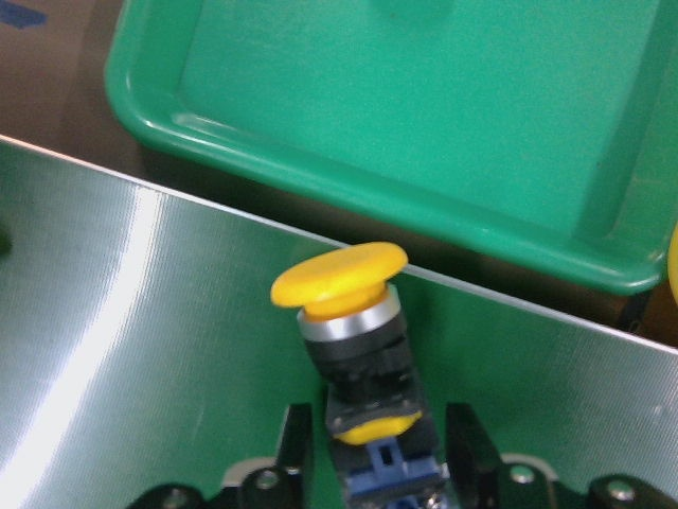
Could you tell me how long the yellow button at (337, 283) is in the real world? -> about 38 millimeters
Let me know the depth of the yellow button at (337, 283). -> about 127 millimeters
